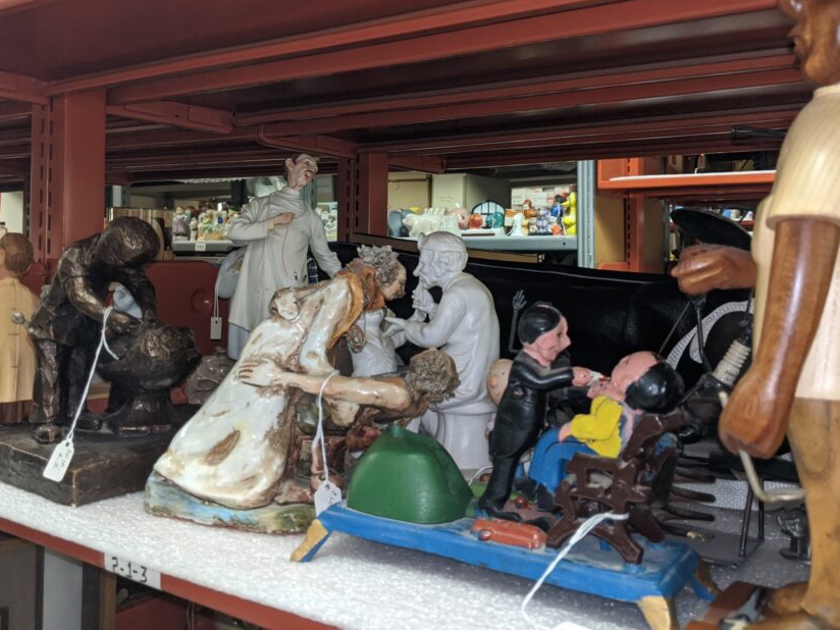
Q1. Does the width of the dental practitioner figurine at x=276, y=248 exceed 8 cm?
A) Yes
B) No
A1. A

Q2. Estimate depth: the figurine of seated patient at x=608, y=415.
A) 82.2 cm
B) 21.2 cm
C) 41.7 cm
D) 162.1 cm
A2. A

Q3. Range to the dental practitioner figurine at x=276, y=248?
A) 202.0 cm
B) 126.4 cm
C) 79.1 cm
A3. B

